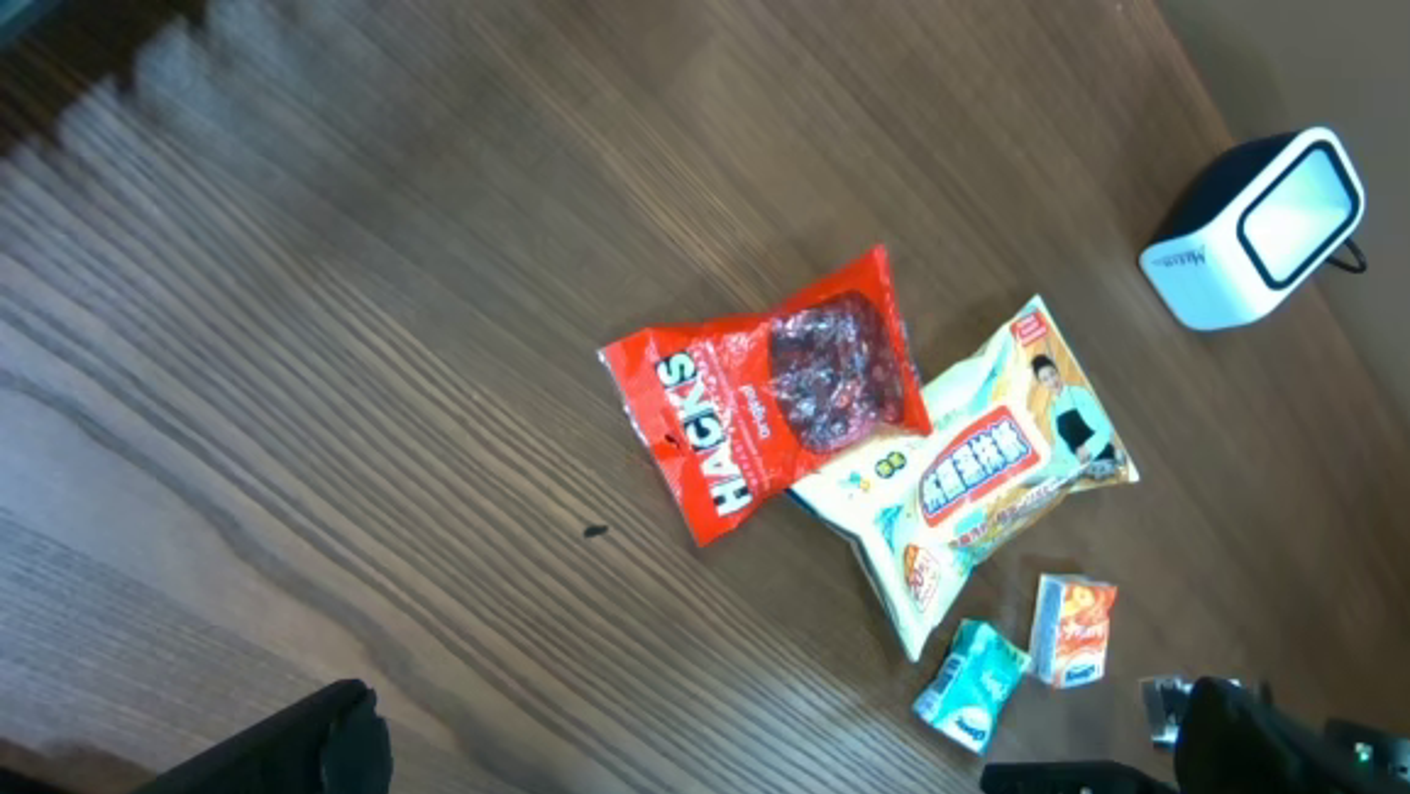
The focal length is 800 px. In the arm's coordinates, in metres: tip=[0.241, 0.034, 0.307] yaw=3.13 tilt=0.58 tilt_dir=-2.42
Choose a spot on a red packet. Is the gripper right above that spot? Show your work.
Red packet: at (758, 392)
Spot straight below the gripper: (490, 462)
Error right in the image ≈ 0.129 m
Error up in the image ≈ 0.034 m
Image right, in the arm's axes = (cos(yaw), sin(yaw)) = (cos(3.13), sin(3.13)) = (-1.000, 0.012)
Image up, in the arm's axes = (-sin(yaw), cos(yaw)) = (-0.012, -1.000)
Move = error right * image right + error up * image up = 0.129 * (-1.000, 0.012) + 0.034 * (-0.012, -1.000) = (-0.129, -0.032) m
New position = tip + move = (0.241, 0.034) + (-0.129, -0.032) = (0.112, 0.002) m
Distance to move = sqrt((-0.129)^2 + (-0.032)^2) = 0.133 m
Lined up (within 0.02 m)? 0.133 >= 0.02, so no
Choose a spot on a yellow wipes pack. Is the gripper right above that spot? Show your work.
Yellow wipes pack: at (932, 497)
Spot straight below the gripper: (490, 462)
Error right in the image ≈ 0.244 m
Error up in the image ≈ -0.027 m
Image right, in the arm's axes = (cos(yaw), sin(yaw)) = (cos(3.13), sin(3.13)) = (-1.000, 0.012)
Image up, in the arm's axes = (-sin(yaw), cos(yaw)) = (-0.012, -1.000)
Move = error right * image right + error up * image up = 0.244 * (-1.000, 0.012) + (-0.027) * (-0.012, -1.000) = (-0.244, 0.030) m
New position = tip + move = (0.241, 0.034) + (-0.244, 0.030) = (-0.003, 0.064) m
Distance to move = sqrt((-0.244)^2 + 0.030^2) = 0.246 m
Lined up (within 0.02 m)? 0.246 >= 0.02, so no
